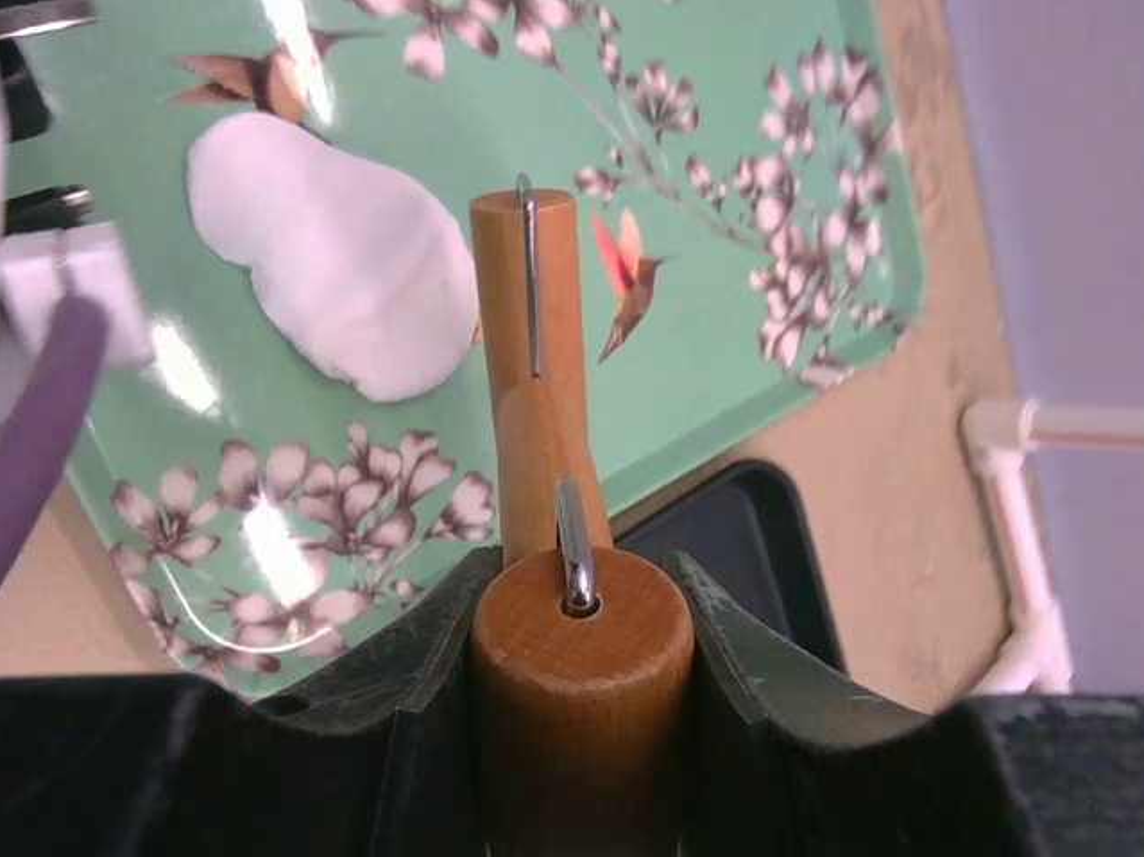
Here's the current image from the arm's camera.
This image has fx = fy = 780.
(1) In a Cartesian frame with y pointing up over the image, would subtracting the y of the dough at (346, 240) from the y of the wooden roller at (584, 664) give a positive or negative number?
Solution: Negative
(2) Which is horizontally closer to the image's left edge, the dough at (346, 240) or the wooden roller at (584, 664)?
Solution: The dough
